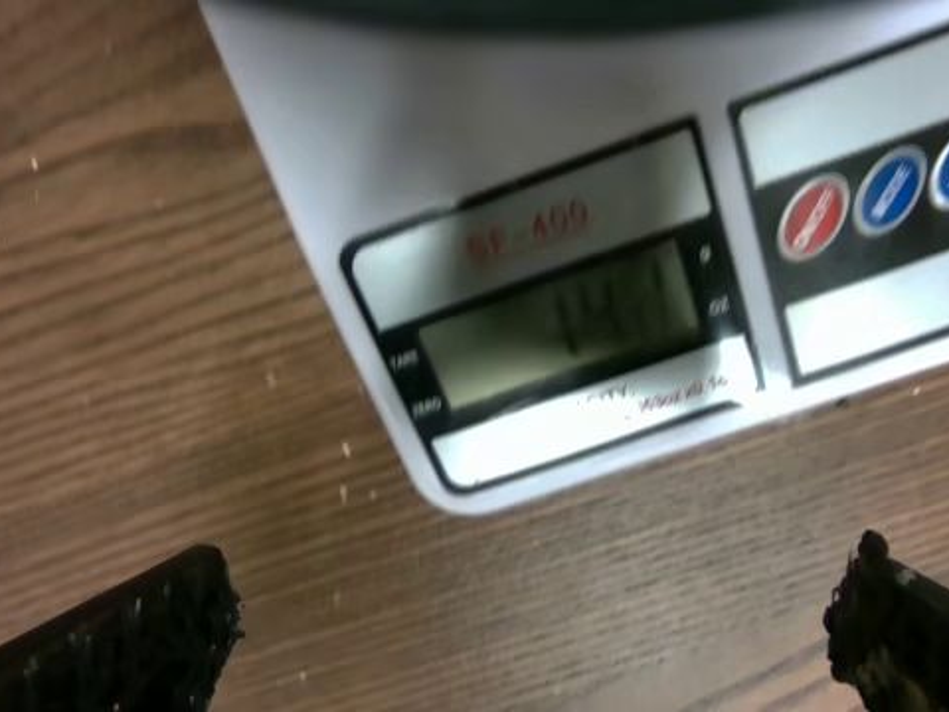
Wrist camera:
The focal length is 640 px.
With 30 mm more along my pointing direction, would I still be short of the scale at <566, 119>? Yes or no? Yes
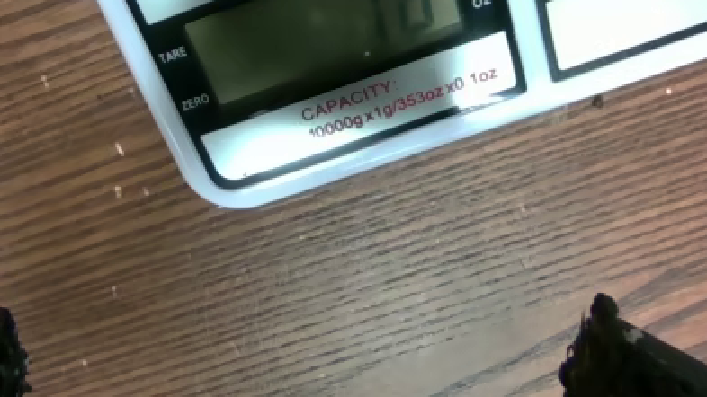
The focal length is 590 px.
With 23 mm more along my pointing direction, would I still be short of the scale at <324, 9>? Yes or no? Yes
